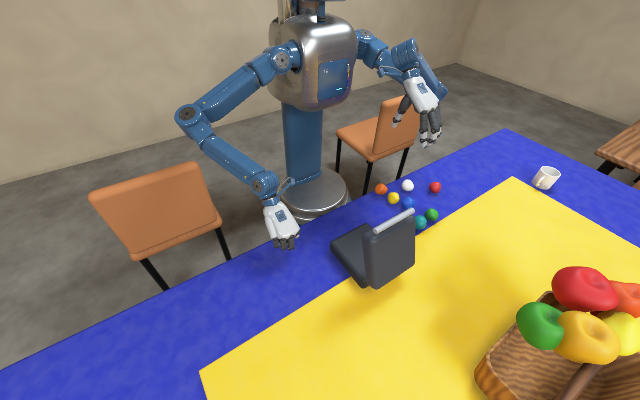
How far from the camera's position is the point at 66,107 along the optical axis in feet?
7.696

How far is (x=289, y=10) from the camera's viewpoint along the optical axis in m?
1.293

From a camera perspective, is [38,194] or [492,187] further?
[38,194]

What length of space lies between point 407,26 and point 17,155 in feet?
15.258

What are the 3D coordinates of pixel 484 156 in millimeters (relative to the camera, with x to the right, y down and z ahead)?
(986, -261, 1633)

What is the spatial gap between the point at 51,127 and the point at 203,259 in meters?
1.892

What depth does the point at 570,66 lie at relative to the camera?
12.311ft

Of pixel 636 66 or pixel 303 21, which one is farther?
pixel 636 66

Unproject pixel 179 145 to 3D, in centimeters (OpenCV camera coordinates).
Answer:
(-150.2, -58.3, 291.4)

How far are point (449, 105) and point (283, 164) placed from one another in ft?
8.446

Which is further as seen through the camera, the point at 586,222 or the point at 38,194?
the point at 38,194

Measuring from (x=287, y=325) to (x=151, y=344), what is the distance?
42.6 cm

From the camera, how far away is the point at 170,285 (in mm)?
1784

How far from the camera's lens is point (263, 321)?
91.6 centimetres

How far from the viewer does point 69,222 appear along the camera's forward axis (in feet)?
6.998

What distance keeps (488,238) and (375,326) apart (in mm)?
662

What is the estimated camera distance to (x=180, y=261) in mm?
1913

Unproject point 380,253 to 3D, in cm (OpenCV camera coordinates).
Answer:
(18.9, 16.7, 85.0)

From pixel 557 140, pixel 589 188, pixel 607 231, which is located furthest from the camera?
pixel 557 140

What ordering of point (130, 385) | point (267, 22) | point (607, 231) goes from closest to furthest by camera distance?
point (130, 385), point (607, 231), point (267, 22)

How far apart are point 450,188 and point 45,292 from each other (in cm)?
252.3

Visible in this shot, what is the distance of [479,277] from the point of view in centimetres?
104.6

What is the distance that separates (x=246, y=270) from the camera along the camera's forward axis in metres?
1.050
